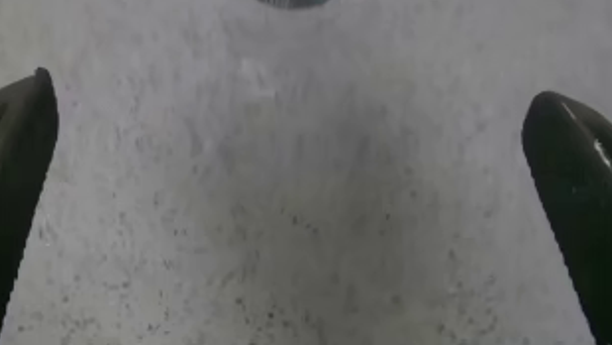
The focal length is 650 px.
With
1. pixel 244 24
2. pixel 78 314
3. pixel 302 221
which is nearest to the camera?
pixel 78 314

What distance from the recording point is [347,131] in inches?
13.92

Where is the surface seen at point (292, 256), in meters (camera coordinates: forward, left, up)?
(0.327, 0.008, -0.042)

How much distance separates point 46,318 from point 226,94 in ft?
0.486

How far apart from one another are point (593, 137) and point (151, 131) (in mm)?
262

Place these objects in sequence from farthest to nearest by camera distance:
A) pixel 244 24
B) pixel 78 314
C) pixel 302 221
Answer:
pixel 244 24 → pixel 302 221 → pixel 78 314

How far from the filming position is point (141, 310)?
12.13 inches

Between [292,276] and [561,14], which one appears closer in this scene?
[292,276]

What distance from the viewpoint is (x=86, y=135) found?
0.333 metres

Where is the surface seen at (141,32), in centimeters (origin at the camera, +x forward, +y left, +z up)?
(35.8, 9.5, 8.0)

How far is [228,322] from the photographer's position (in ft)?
1.024

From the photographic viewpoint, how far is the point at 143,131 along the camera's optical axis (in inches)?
13.30

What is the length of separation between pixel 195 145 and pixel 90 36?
0.298ft

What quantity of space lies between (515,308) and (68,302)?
8.63 inches

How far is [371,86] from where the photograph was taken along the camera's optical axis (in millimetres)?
365

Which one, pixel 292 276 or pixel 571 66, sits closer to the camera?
pixel 292 276

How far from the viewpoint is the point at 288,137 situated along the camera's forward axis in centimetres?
34.8

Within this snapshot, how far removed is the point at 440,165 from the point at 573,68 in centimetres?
10.4

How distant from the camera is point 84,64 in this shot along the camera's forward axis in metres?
0.347

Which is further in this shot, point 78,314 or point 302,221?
point 302,221

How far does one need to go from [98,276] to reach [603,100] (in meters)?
0.293

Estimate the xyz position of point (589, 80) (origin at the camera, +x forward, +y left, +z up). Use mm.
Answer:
(384, -161, 53)

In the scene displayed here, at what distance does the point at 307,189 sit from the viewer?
0.340 meters
